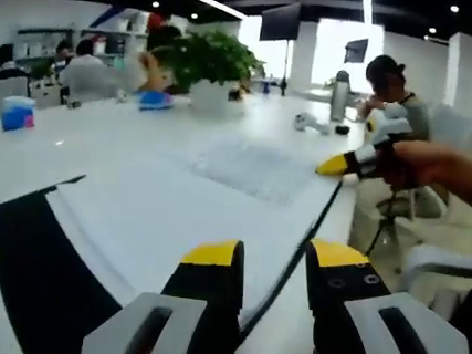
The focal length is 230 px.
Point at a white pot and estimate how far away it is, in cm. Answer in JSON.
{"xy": [209, 95], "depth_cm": 79.8}
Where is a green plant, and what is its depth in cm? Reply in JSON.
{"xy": [213, 55], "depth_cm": 71.0}
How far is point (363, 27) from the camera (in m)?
4.656
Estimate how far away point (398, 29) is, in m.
4.518
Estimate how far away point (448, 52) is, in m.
4.044
